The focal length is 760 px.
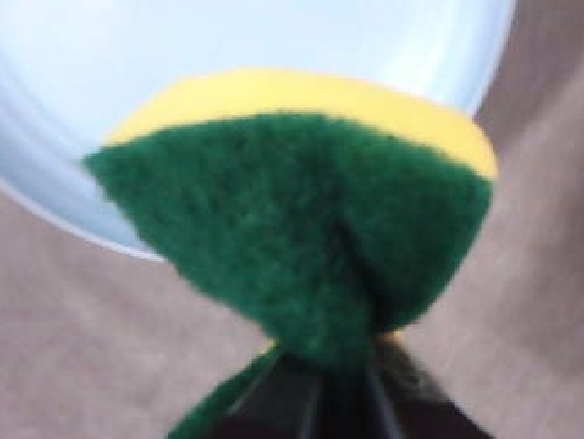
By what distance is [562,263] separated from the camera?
281mm

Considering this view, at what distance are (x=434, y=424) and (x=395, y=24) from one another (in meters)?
0.23

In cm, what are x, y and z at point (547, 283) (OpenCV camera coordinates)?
(9.6, 2.4, 28.1)

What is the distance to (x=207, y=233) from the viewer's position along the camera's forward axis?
0.371 feet

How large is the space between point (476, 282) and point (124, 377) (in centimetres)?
14.9

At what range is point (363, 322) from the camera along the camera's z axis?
116mm

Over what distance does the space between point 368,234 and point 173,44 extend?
0.762ft

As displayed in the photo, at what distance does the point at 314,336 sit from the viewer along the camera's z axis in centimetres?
11.3

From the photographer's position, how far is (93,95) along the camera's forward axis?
1.080ft

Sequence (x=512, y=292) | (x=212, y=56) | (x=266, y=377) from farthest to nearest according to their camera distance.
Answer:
(x=212, y=56), (x=512, y=292), (x=266, y=377)

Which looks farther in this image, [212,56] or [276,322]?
[212,56]

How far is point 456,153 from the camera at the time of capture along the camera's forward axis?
0.17 meters

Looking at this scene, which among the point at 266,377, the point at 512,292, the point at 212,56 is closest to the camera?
the point at 266,377

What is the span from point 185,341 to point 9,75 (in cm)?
13.4

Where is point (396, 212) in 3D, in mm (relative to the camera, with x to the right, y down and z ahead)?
(16, -1, 115)

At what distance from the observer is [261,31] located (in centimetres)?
31.8

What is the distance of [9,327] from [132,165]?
248 mm

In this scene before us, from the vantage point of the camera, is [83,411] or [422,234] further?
[83,411]

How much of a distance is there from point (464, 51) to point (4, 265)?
0.707ft

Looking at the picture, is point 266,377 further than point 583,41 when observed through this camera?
No

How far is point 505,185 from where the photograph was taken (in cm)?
29.1

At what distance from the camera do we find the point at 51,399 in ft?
1.08

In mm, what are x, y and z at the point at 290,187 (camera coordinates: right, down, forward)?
(0, -5, 110)
